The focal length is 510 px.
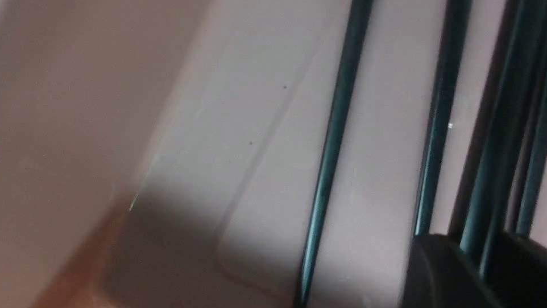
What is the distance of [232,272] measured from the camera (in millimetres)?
189

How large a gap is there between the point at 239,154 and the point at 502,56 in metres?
0.09

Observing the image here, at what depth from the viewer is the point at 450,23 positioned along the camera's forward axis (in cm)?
16.4

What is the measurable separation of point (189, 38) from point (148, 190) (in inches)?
2.16

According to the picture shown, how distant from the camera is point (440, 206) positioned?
0.595 ft

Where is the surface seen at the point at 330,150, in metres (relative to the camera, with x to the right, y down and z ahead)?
(0.019, -0.001, 0.177)

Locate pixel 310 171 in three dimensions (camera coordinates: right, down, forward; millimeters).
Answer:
(13, 6, 179)

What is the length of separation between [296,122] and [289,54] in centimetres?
2.3

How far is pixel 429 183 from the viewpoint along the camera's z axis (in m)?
0.18

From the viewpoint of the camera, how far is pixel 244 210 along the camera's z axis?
0.598 feet

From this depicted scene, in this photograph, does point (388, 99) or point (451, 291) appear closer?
point (451, 291)

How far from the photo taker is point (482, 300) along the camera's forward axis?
0.09m

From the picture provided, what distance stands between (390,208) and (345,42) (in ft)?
0.20

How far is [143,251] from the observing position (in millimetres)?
186

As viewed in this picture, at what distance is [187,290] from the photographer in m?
0.19

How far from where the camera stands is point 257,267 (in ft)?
0.62

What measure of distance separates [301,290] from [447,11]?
109mm

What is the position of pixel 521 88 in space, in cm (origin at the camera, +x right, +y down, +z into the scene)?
(8.1, -2.1, 16.9)

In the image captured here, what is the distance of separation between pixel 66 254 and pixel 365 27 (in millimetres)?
131
